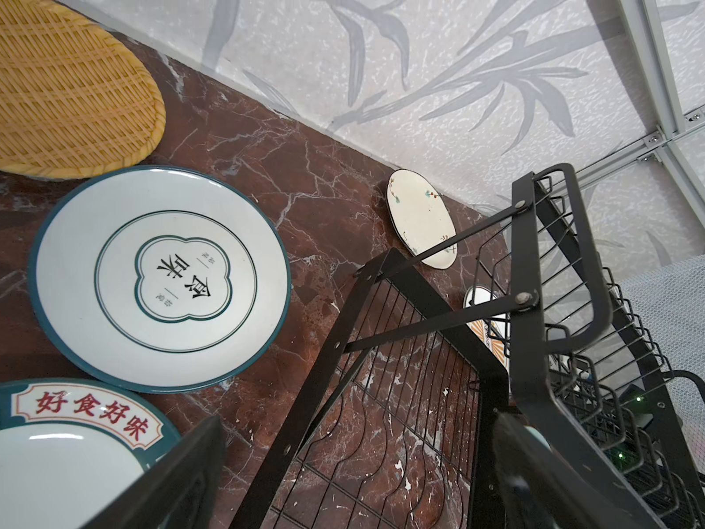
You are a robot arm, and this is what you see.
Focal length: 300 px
In this photo, of point (70, 318) and point (425, 386), the one closer to the camera is point (70, 318).
The estimated depth of point (495, 168) from the camera is 0.696 m.
The depth at point (510, 90) is 0.513 m.
